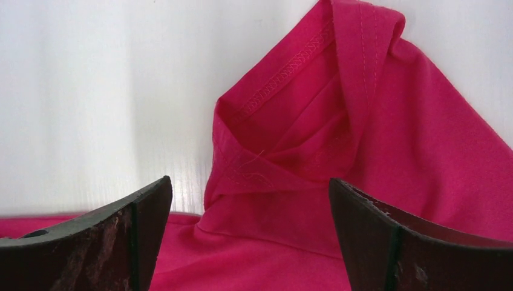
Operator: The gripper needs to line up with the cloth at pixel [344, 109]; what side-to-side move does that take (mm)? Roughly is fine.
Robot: Right 56 mm.
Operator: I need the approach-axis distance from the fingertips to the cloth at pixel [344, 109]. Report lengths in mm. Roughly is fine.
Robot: ~36 mm.
